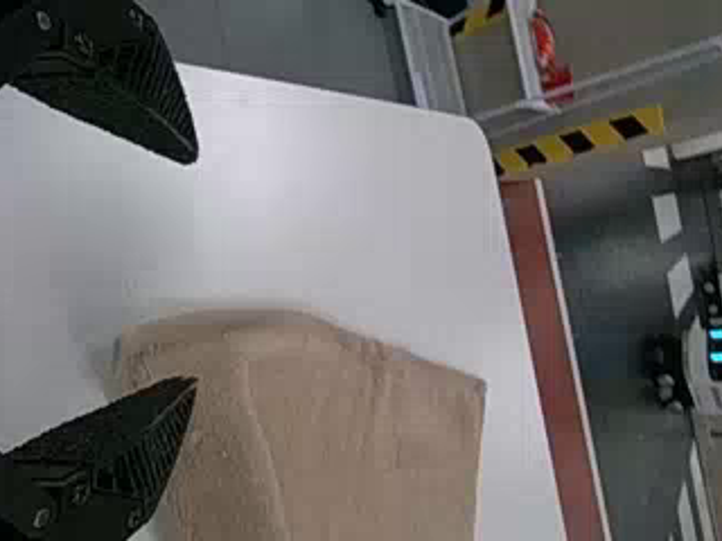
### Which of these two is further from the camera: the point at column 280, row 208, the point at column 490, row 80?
point at column 490, row 80

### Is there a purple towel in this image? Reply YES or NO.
NO

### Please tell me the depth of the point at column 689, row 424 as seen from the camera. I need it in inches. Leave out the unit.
206

